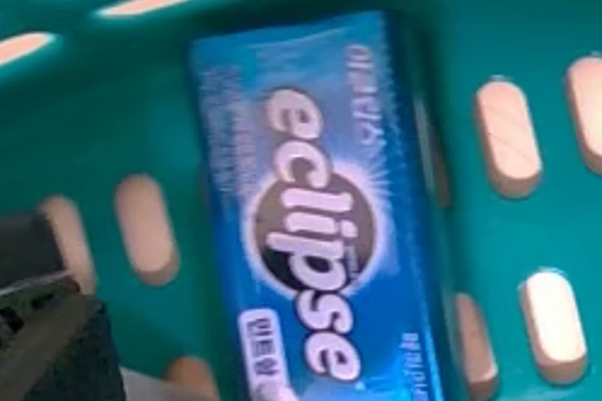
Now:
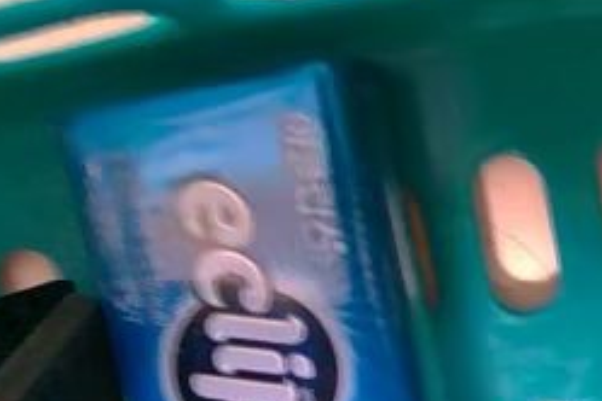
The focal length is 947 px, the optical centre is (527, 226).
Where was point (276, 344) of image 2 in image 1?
[331, 211]
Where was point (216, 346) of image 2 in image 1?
[287, 212]
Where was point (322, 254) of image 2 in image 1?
[369, 148]
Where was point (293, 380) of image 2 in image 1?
[341, 239]
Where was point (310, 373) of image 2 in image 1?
[354, 234]
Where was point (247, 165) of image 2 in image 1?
[319, 80]
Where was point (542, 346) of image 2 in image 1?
[531, 225]
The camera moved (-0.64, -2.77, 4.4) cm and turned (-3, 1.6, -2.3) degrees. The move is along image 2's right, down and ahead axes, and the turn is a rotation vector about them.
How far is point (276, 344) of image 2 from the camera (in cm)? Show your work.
Same point in image 1: (331, 211)
Lens distortion: small
Corrected for the turn = (331, 211) rotated by (3, -1.6, 2.3) degrees = (305, 153)
Shift in y = 153 − 344 = -191 px
Pixels from centre = 153 − 226 = -73 px
Depth = (focal length × move down − pixels from centre × move ahead) / shift = (947 × (-2.77) − (-73) × 4.4) / (-191) = (-2623.19 − (-321.2)) / (-191) = -2301.99 / (-191) = 12.1 cm
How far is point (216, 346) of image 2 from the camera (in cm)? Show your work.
Same point in image 1: (287, 212)
Lens distortion: small
Corrected for the turn = (287, 212) rotated by (3, -1.6, 2.3) degrees = (260, 152)
Shift in y = 152 − 346 = -194 px
Pixels from centre = 152 − 226 = -74 px
Depth = (focal length × move down − pixels from centre × move ahead) / shift = (947 × (-2.77) − (-74) × 4.4) / (-194) = (-2623.19 − (-325.6)) / (-194) = -2297.59 / (-194) = 11.8 cm
